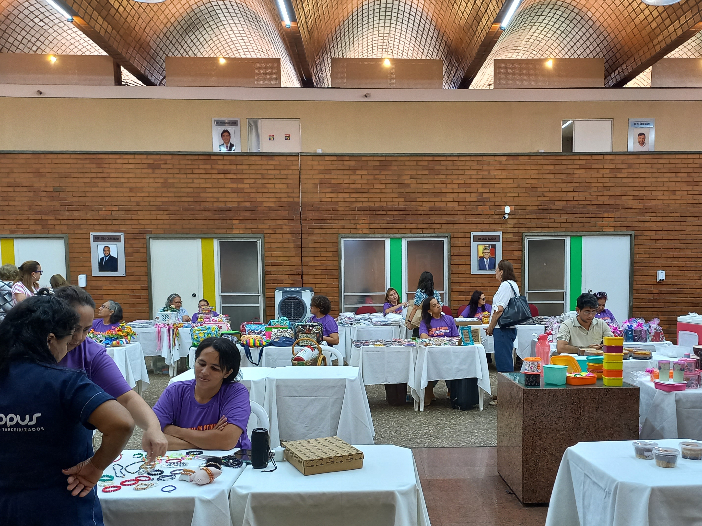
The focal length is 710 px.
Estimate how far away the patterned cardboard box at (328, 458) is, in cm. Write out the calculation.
Endpoints: (285, 459), (362, 451)
True size ≈ 32.6 cm
Apparent size = √((362 - 285)² + (459 - 451)²) = 77 px
Distance from the camera = focal length × true size / apparent size = 710 × 32.6 / 77 = 300.6 cm
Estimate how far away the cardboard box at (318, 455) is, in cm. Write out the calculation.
Endpoints: (285, 459), (361, 451)
True size ≈ 32.5 cm
Apparent size = √((361 - 285)² + (459 - 451)²) = 76 px
Distance from the camera = focal length × true size / apparent size = 710 × 32.5 / 76 = 303.6 cm
